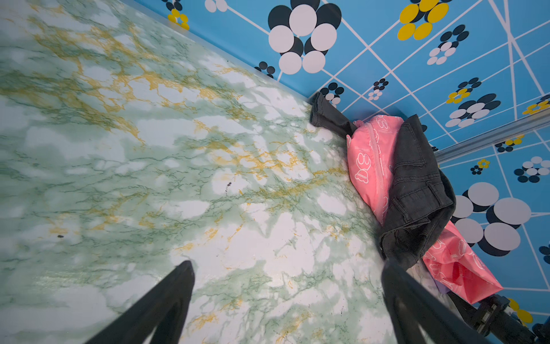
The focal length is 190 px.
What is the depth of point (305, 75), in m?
0.495
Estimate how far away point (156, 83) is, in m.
0.302
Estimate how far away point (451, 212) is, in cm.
46.7
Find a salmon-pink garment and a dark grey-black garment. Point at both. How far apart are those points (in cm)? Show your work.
Salmon-pink garment: pixel (457, 268), depth ~ 47.1 cm
Dark grey-black garment: pixel (422, 201), depth ~ 44.7 cm
Difference across the image ~ 18.9 cm
Depth difference = 47.1 - 44.7 = 2.4 cm
Straight-line distance = sqrt(difference across the image**2 + depth difference**2) = sqrt(18.9**2 + 2.4**2) = 19.1 cm
